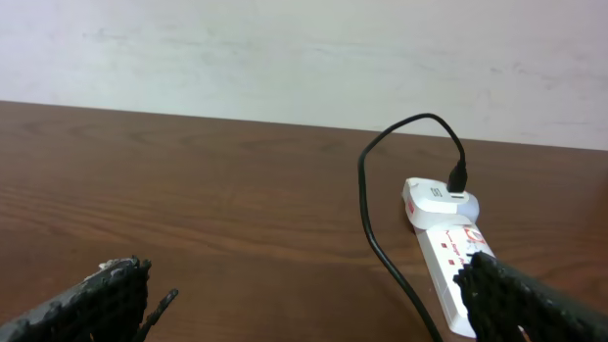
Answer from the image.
Of the white wall at 282,45 and the surface at 566,269, the one sitting further away is the white wall at 282,45.
Straight-line distance, the surface at 98,209 to the black plug at 458,182: 410mm.
In this image, the depth of the black plug at 458,182 is roughly 338mm.
A straight line from the surface at 196,54 to the white wall at 282,45 would be 154mm long.
The direct distance between the socket at 444,245 and the surface at 566,269 works out to 142mm.
The image puts the surface at 200,228 at a depth of 353mm.
